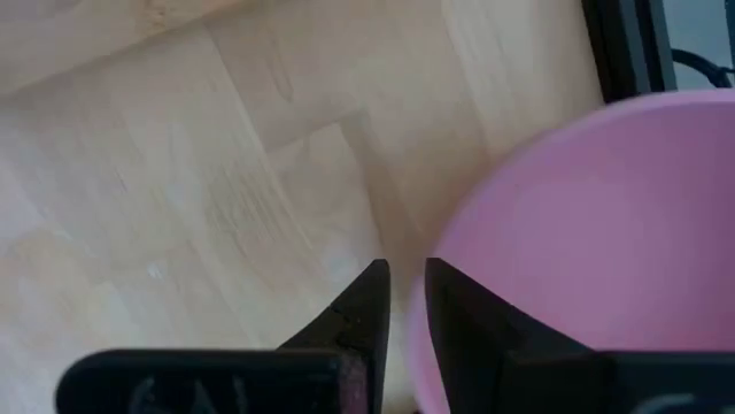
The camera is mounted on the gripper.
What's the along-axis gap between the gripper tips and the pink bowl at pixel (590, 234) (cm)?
5.7 centimetres
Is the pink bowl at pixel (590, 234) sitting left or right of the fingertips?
right
